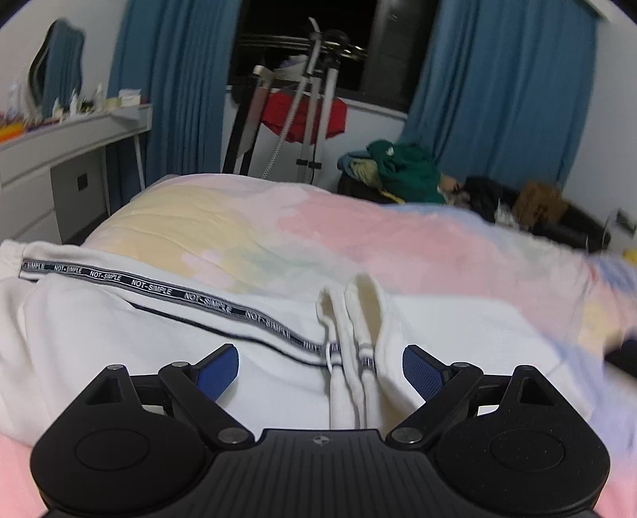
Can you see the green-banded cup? no
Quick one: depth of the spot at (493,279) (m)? around 0.495 m
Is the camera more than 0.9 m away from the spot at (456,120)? yes
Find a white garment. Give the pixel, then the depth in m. (120,331), 0.177 m
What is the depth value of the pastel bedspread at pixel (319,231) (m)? around 0.494 m
